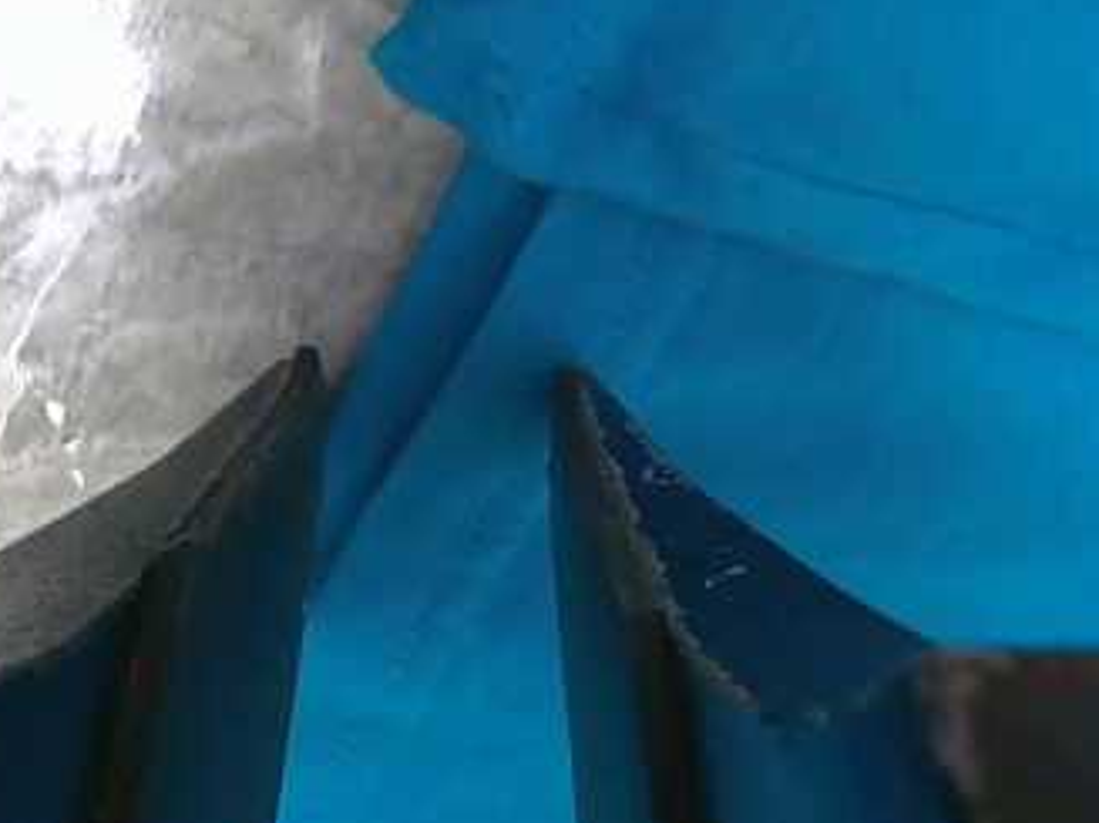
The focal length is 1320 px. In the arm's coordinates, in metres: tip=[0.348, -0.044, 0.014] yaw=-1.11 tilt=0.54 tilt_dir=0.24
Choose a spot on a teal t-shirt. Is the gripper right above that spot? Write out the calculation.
Teal t-shirt: pixel (1030, 28)
Spot straight below the gripper: (432, 386)
Gap right in the image ≈ 0.062 m
Gap up in the image ≈ 0.042 m
Image right, in the arm's axes = (cos(yaw), sin(yaw)) = (cos(-1.11), sin(-1.11)) = (0.445, -0.896)
Image up, in the arm's axes = (-sin(yaw), cos(yaw)) = (0.896, 0.445)
Move = gap right · image right + gap up · image up = 0.062 · (0.445, -0.896) + 0.042 · (0.896, 0.445) = (0.065, -0.037) m
Goal = tip + move = (0.348, -0.044) + (0.065, -0.037) = (0.413, -0.081) m
Distance to move = √(0.065² + (-0.037)²) = 0.075 m
Lined up (within 0.02 m)? 0.075 ≥ 0.02, so no
